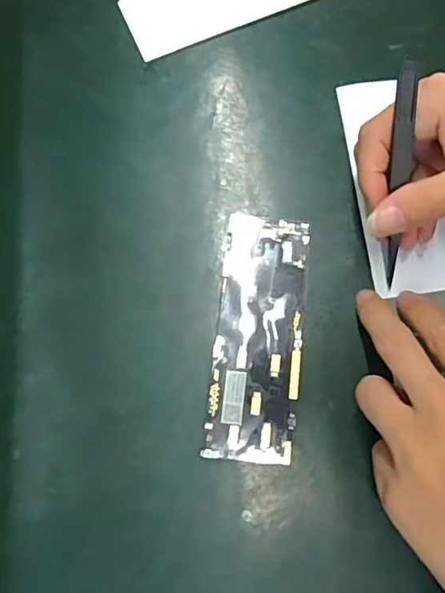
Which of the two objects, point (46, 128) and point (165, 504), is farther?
point (46, 128)

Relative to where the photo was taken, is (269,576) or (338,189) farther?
(338,189)

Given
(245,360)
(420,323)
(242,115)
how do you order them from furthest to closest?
(242,115) → (245,360) → (420,323)

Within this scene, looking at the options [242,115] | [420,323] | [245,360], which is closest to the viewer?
[420,323]

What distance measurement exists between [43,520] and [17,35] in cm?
27.5

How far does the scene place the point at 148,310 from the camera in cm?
30.2

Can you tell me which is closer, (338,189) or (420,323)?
(420,323)

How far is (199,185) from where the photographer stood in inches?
12.27

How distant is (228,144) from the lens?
1.035 feet

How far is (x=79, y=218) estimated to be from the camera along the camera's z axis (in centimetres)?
31.1

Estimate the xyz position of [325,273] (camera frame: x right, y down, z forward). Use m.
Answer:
(0.056, -0.013, 0.297)

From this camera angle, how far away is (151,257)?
0.306 metres

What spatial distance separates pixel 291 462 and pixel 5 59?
0.286 metres

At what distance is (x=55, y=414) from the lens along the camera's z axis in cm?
29.3

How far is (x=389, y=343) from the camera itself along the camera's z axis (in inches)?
9.92

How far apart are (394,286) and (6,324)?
0.671ft

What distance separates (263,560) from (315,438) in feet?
0.190

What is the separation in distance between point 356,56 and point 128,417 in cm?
24.6

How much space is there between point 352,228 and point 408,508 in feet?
0.470

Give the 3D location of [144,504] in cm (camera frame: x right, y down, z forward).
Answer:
(-3.5, 9.6, 27.9)

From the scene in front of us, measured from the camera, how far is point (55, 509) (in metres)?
0.282

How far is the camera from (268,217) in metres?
0.303

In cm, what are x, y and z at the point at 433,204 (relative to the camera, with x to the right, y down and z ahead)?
(9.8, -4.2, 24.5)
